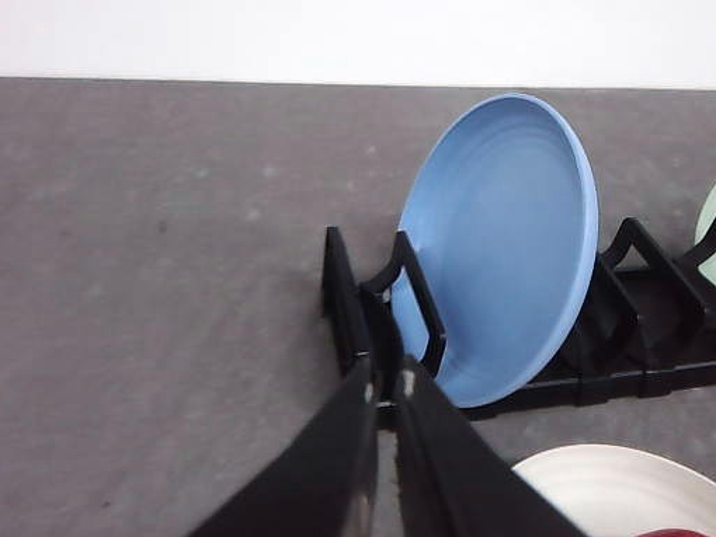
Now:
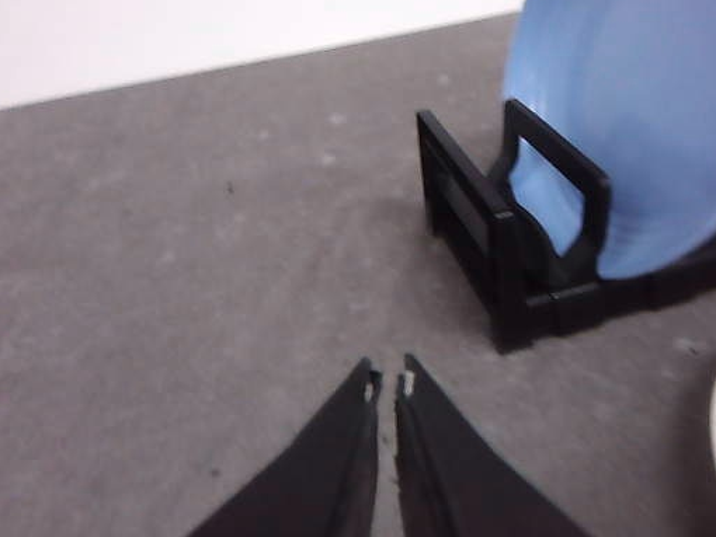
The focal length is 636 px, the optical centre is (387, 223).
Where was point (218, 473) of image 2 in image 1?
[108, 504]
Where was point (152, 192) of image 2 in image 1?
[91, 215]
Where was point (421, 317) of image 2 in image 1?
[294, 394]
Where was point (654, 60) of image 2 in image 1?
[503, 242]
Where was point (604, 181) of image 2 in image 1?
[442, 335]
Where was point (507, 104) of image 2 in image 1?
[398, 233]
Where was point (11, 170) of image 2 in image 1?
out of view
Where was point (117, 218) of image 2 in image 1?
[56, 236]
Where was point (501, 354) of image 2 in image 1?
hidden
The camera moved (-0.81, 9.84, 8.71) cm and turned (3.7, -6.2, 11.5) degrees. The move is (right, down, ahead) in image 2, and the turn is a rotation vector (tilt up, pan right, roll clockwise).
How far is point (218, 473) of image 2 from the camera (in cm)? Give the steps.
Match in image 1: (108, 504)
Lens distortion: small
Corrected for the turn = (108, 504) rotated by (-3.7, 6.2, -11.5) degrees = (243, 587)
Shift in y = 587 - 473 = 114 px
Pixels from centre = 587 - 223 = 364 px
Depth = (focal length * move down - pixels from centre * move ahead) / shift = (636 * 9.84 - 364 * 8.71) / 114 = (6258.24 - 3170.44) / 114 = 3087.8 / 114 = 27.1 cm
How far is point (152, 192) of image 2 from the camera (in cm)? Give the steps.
Match in image 1: (91, 215)
Lens distortion: small
Corrected for the turn = (91, 215) rotated by (-3.7, 6.2, -11.5) degrees = (178, 306)
Shift in y = 306 - 192 = 114 px
Pixels from centre = 306 - 223 = 83 px
Depth = (focal length * move down - pixels from centre * move ahead) / shift = (636 * 9.84 - 83 * 8.71) / 114 = (6258.24 - 722.93) / 114 = 5535.31 / 114 = 48.6 cm
